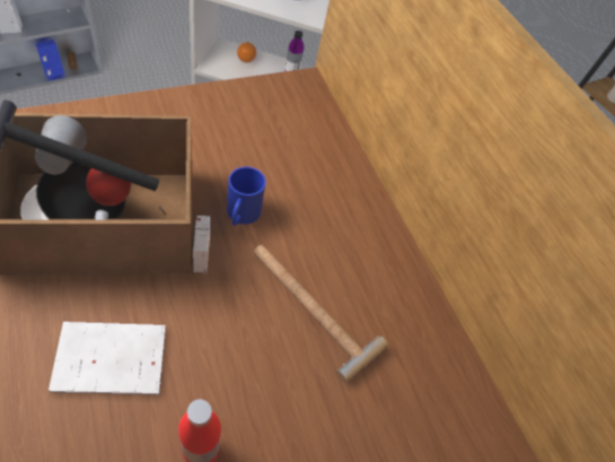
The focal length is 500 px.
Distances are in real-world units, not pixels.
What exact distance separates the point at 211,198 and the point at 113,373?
43.2 cm

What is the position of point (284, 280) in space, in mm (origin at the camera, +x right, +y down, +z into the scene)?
(-44, 97, 980)

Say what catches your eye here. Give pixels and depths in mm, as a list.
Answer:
- book [108, 359]: 838 mm
- hammer [325, 320]: 943 mm
- bottle [200, 435]: 645 mm

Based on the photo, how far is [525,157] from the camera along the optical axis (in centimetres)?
79.3

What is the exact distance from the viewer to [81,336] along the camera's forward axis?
0.852 meters

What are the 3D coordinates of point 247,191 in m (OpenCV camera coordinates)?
(-0.130, -0.086, 1.088)

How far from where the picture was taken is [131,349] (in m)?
0.855

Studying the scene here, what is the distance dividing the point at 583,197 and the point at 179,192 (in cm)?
74.2

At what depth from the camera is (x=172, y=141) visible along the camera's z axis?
40.30 inches

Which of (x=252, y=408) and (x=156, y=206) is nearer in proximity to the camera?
(x=252, y=408)

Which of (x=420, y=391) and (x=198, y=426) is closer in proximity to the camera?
(x=198, y=426)

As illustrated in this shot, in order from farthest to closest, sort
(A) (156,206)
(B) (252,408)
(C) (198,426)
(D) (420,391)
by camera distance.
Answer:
(A) (156,206) → (D) (420,391) → (B) (252,408) → (C) (198,426)

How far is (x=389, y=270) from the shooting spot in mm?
1063

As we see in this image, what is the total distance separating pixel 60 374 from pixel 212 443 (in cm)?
32.6

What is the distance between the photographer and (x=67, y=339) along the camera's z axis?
84.4 centimetres

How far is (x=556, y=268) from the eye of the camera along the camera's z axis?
0.777 metres

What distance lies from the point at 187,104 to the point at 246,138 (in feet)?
0.595

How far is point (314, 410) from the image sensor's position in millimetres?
866
